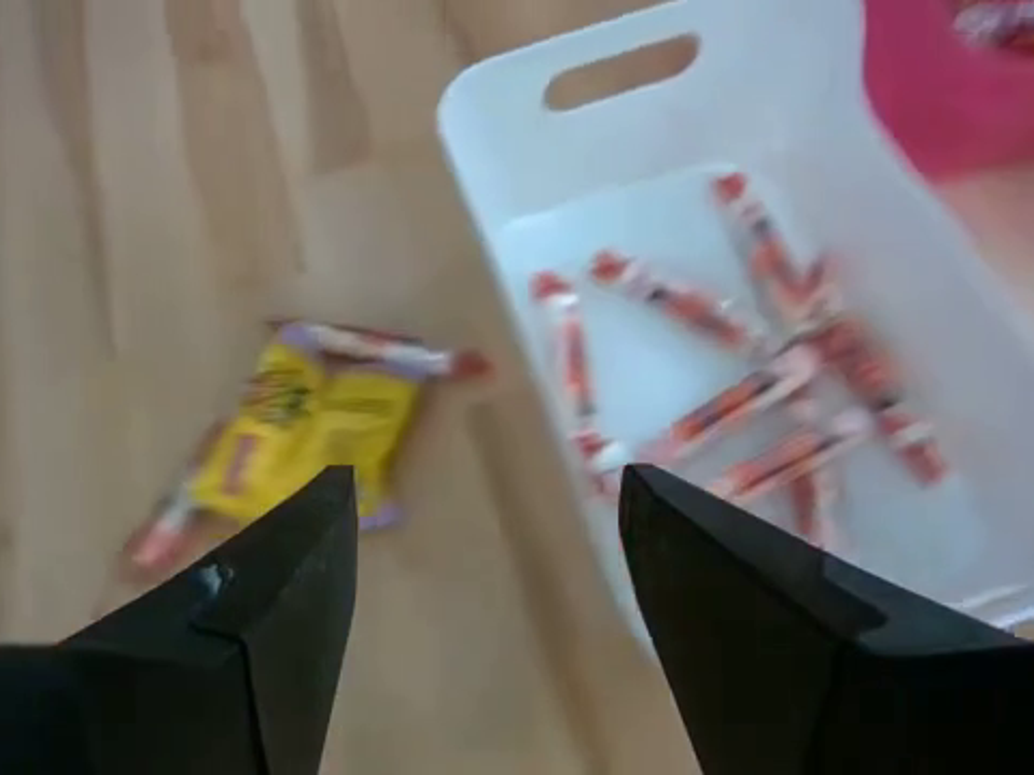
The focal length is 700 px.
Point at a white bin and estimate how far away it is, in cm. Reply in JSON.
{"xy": [582, 179], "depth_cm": 27.8}
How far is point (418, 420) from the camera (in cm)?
26.2
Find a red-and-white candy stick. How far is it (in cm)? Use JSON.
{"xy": [621, 272], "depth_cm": 26.6}
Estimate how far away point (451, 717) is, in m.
0.220
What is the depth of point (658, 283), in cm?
25.8
